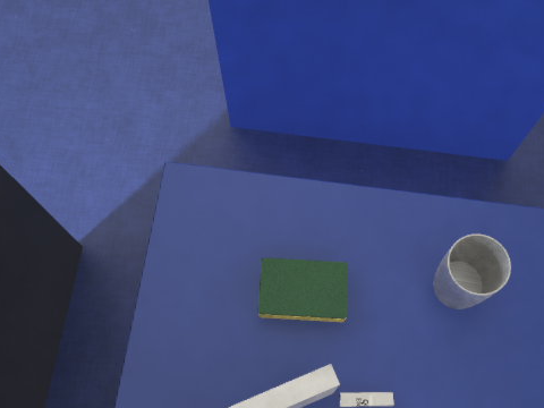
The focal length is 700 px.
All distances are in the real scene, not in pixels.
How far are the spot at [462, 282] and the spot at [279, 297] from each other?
roughly 0.243 m
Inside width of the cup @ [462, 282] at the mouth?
roughly 0.070 m
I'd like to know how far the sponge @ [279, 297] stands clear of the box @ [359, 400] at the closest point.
roughly 0.089 m
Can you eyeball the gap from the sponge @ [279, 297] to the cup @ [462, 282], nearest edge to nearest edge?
roughly 0.112 m
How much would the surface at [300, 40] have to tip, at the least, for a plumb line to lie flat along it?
roughly 0°
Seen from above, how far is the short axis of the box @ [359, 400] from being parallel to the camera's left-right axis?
roughly 87°
